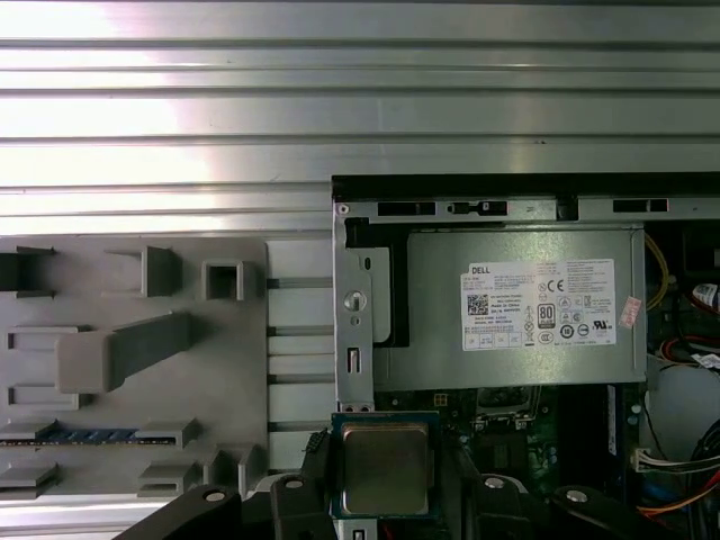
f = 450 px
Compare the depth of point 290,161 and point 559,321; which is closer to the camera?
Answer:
Point 559,321
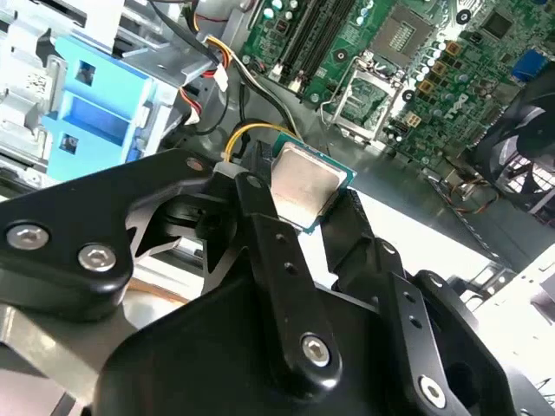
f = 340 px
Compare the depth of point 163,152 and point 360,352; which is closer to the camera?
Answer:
Point 360,352
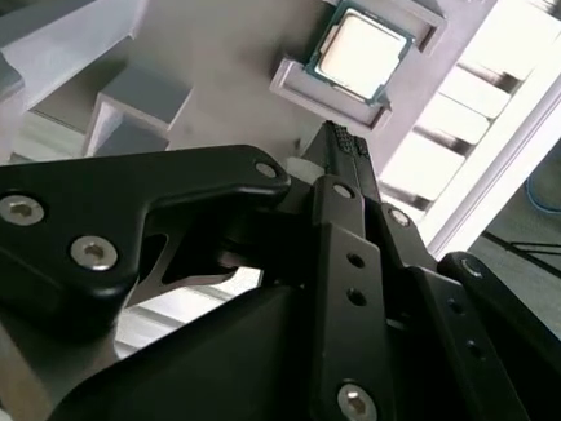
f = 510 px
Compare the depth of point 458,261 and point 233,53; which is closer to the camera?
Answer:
Point 458,261
